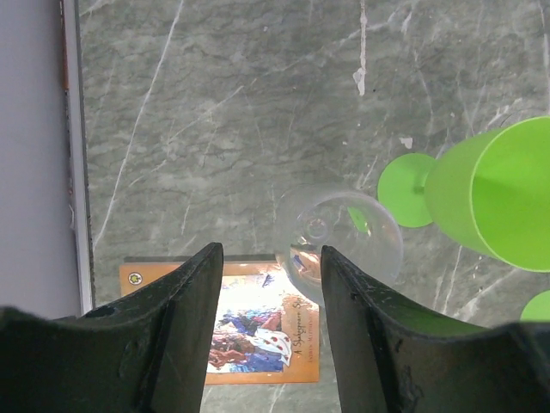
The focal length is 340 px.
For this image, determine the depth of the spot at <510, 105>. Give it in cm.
33.5cm or so.

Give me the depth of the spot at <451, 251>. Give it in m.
I'd estimate 0.344m.

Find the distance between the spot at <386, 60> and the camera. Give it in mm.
331mm.

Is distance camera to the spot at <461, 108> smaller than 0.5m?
Yes.

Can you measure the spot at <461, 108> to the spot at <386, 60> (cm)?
Close to 9.0cm.

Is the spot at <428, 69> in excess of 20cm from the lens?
Yes.

